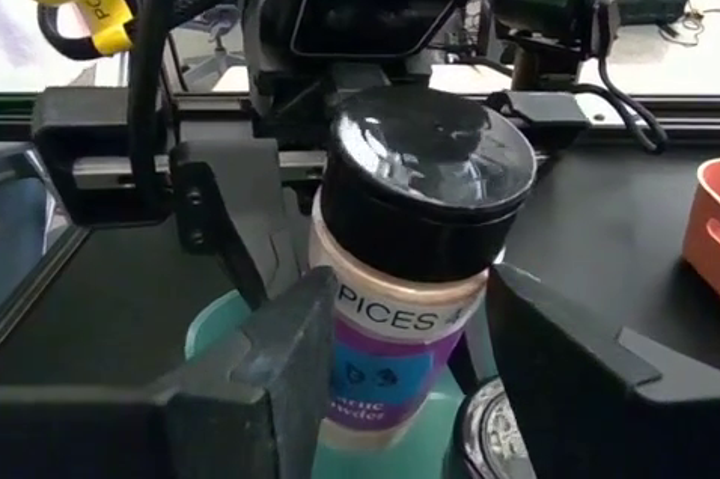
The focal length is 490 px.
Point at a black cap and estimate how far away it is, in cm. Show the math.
Position in the image: (431, 164)
Endpoints: (327, 163), (519, 207)
Span in the image = sqrt((519 - 327)^2 + (207 - 163)^2) = 197 px
True span: about 3.9 cm
Depth = focal length * true span / span in the image = 490 * 3.9 / 197 = 9.7 cm
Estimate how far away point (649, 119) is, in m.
0.383
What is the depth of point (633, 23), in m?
3.075
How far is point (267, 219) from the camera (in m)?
0.136
